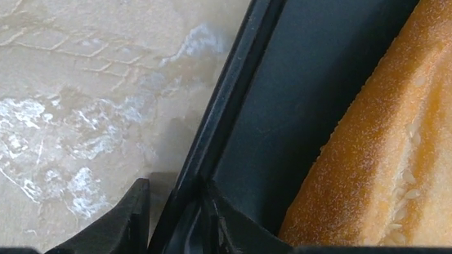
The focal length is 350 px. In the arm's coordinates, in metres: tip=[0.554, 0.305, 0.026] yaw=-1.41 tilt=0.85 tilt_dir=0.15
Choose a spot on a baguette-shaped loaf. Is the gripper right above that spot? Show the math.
Baguette-shaped loaf: at (411, 182)
Going straight down, the gripper lands at: (175, 186)
Offset right in the image ~ 0.096 m
Offset up in the image ~ 0.003 m
Image right, in the arm's axes = (cos(yaw), sin(yaw)) = (cos(-1.41), sin(-1.41)) = (0.160, -0.987)
Image up, in the arm's axes = (-sin(yaw), cos(yaw)) = (0.987, 0.160)
Move = offset right * image right + offset up * image up = 0.096 * (0.160, -0.987) + 0.003 * (0.987, 0.160) = (0.018, -0.094) m
Target = tip + move = (0.554, 0.305) + (0.018, -0.094) = (0.572, 0.211) m
Length of the move = sqrt(0.018**2 + (-0.094)**2) = 0.096 m
Lined up (within 0.02 m)? 0.096 >= 0.02, so no
